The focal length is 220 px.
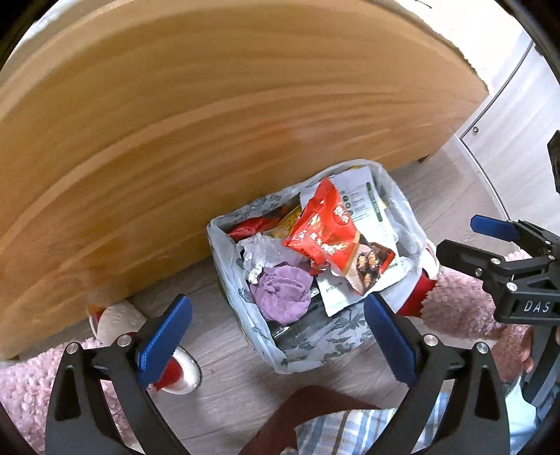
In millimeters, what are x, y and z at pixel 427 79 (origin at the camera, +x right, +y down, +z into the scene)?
(174, -182, 153)

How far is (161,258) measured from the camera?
23.4 centimetres

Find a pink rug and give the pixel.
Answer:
(461, 298)

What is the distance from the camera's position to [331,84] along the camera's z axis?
0.411ft

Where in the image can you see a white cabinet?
(507,116)

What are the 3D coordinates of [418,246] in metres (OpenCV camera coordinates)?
(0.203, 0.015, 0.262)

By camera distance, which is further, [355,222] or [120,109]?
[355,222]

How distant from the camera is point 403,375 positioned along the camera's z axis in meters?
0.062

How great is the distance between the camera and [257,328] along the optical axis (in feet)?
0.683

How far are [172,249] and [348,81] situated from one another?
0.245 meters

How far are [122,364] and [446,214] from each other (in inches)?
32.07

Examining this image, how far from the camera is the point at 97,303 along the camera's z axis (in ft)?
0.771

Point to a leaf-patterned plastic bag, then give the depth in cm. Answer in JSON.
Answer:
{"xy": [224, 252], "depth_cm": 22.4}

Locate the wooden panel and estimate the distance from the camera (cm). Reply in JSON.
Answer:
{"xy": [174, 139], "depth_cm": 10.7}

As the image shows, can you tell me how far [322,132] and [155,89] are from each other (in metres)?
0.149

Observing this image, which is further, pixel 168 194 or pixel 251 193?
pixel 251 193

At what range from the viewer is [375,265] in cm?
22.1

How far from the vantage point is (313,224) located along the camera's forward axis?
8.02 inches

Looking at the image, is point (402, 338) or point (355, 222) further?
point (355, 222)

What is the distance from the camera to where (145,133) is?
9.1 cm

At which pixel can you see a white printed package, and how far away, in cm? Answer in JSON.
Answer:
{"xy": [370, 203], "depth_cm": 26.4}

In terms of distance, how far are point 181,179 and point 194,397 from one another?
0.399 metres

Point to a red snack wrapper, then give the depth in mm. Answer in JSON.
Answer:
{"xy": [322, 228], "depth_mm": 203}
